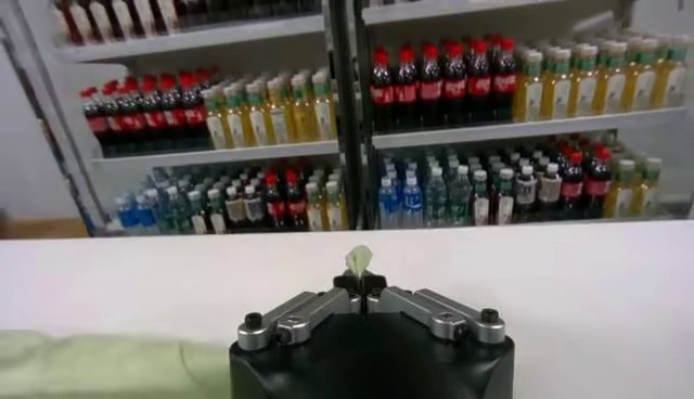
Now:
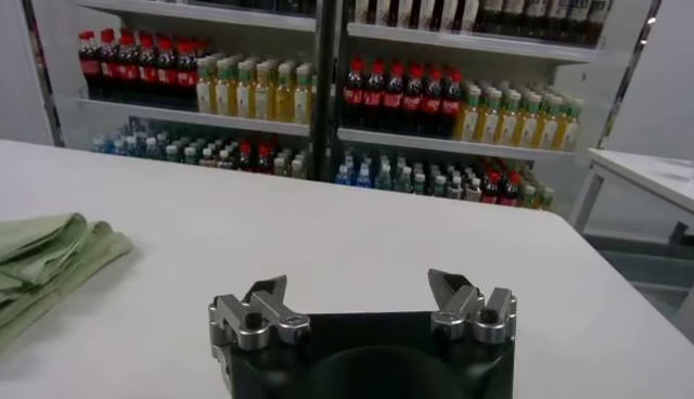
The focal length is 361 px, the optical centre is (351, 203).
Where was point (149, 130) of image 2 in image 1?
[171, 177]
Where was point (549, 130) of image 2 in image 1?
[644, 85]
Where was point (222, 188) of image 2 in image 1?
[222, 270]
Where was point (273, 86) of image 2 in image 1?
[290, 103]
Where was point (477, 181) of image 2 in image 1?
[554, 167]
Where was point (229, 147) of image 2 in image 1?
[255, 181]
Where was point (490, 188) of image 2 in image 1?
[572, 172]
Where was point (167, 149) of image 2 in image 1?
[190, 195]
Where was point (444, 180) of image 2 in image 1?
[510, 173]
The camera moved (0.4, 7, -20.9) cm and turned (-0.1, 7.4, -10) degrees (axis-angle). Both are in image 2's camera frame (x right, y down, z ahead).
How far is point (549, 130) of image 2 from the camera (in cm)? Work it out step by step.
In image 1: (644, 85)
Lens distortion: small
With the camera's turn undone = (644, 85) rotated by (0.1, -7.4, 10) degrees = (588, 139)
Parallax in x = 588 − 549 = 39 px
Pixels from centre = 588 − 351 = 237 px
Depth = (focal length × move right − pixels from centre × move ahead) ÷ parallax = (361 × 0.4 − 237 × (-20.9)) ÷ 39 = (144.4 − (-4953.3)) ÷ 39 = 5097.7 ÷ 39 = 130.7 cm
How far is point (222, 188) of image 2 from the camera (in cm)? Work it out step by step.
In image 1: (222, 270)
Lens distortion: small
With the camera's turn undone = (222, 270) rotated by (0.1, -7.4, 10) degrees = (156, 244)
Parallax in x = 156 − 222 = -66 px
Pixels from centre = 156 − 351 = -195 px
Depth = (focal length × move right − pixels from centre × move ahead) ÷ parallax = (361 × 0.4 − (-195) × (-20.9)) ÷ (-66) = (144.4 − 4075.5) ÷ (-66) = -3931.1 ÷ (-66) = 59.6 cm
